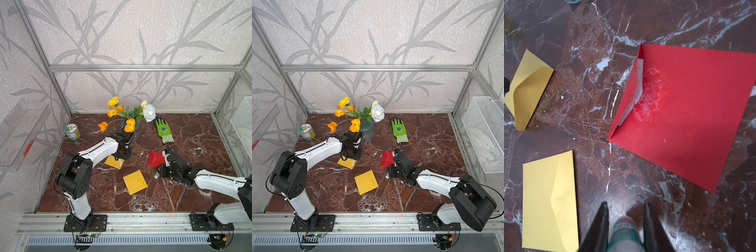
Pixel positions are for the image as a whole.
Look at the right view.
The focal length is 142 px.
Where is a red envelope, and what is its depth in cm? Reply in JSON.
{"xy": [690, 113], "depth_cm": 12.8}
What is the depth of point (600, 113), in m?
0.18
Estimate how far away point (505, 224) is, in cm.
22.8
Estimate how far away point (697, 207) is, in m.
0.12
